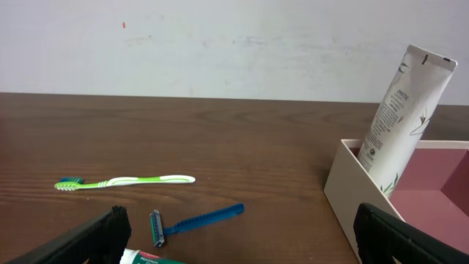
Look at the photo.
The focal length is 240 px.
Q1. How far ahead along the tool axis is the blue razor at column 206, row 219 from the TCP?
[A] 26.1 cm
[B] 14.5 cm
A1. B

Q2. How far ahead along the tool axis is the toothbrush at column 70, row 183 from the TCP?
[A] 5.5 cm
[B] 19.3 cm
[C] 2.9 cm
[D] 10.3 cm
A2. B

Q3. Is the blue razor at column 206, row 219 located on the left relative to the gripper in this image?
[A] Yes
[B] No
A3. A

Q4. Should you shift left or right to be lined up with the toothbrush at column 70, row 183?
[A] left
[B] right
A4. A

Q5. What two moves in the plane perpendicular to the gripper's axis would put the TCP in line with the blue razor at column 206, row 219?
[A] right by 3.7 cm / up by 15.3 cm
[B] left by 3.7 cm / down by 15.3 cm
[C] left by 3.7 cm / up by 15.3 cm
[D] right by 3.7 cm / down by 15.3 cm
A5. B

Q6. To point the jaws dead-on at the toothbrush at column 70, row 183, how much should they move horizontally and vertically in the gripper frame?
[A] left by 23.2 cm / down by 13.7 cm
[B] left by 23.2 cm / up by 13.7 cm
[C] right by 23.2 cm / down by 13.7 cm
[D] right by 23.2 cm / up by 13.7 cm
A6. A

